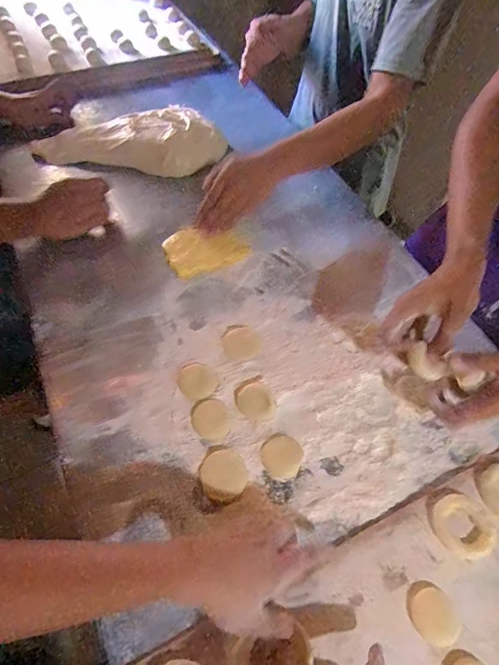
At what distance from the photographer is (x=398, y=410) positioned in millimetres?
553

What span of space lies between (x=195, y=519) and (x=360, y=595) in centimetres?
19.7

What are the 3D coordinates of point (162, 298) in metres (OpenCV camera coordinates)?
(-0.140, -0.055, 0.640)

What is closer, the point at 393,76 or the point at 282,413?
the point at 282,413

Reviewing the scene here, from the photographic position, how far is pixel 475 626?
418 millimetres

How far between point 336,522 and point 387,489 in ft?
0.25

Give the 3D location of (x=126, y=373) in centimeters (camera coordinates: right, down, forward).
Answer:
(-17.5, 5.8, 56.4)

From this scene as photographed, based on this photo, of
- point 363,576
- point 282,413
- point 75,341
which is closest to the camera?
point 363,576

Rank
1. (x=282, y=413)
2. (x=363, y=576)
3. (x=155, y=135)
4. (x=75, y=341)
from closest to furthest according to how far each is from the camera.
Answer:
(x=363, y=576) < (x=282, y=413) < (x=75, y=341) < (x=155, y=135)

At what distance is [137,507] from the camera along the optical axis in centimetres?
46.4

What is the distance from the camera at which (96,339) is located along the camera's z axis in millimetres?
595

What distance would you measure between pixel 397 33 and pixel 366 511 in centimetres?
77.6

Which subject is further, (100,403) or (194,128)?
(194,128)

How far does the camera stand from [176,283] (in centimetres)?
65.6

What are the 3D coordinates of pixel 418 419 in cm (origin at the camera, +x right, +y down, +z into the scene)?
(23.7, 12.1, 55.4)

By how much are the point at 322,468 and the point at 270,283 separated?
12.19 inches

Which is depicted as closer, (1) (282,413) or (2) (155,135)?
(1) (282,413)

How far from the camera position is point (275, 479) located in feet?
1.63

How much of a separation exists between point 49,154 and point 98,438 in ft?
2.03

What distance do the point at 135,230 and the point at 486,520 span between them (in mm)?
694

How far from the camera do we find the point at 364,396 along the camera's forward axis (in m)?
0.56

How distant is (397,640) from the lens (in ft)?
1.34

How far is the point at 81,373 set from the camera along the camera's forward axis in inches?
21.88
